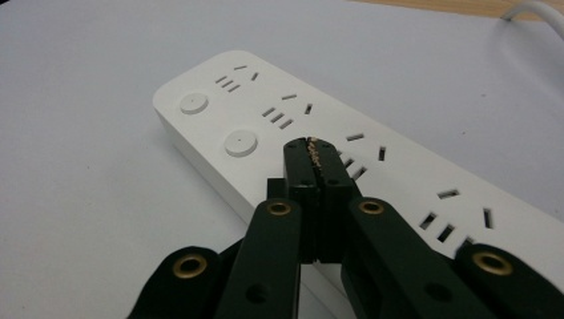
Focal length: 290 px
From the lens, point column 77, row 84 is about 25.8 centimeters away.
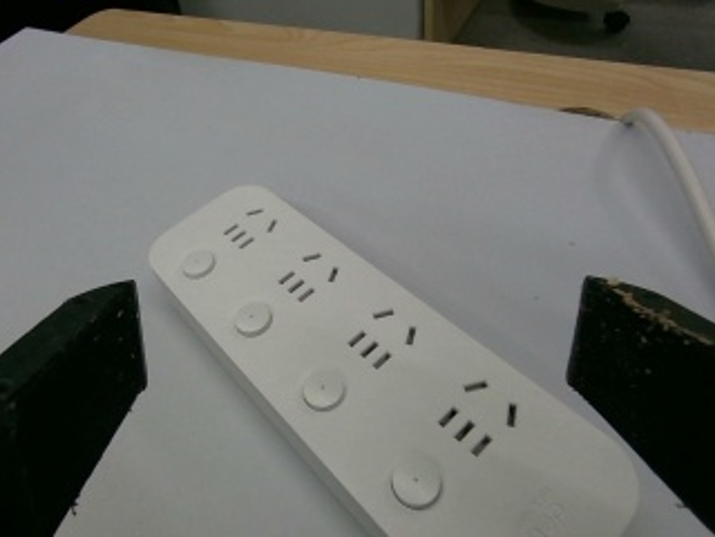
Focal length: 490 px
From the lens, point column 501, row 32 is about 166.7 centimeters away.
